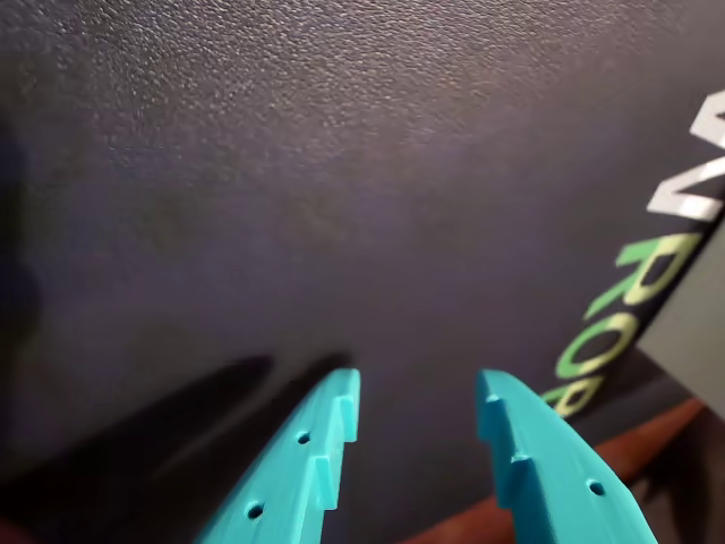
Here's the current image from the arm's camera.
true distance the surface at (273,181) to the surface at (334,127): 0.020 m
true distance the surface at (573,211) to the surface at (75,391): 0.177 m
true distance the surface at (535,360) to the surface at (137,136): 0.200 m
camera range to the surface at (273,181): 0.099 m
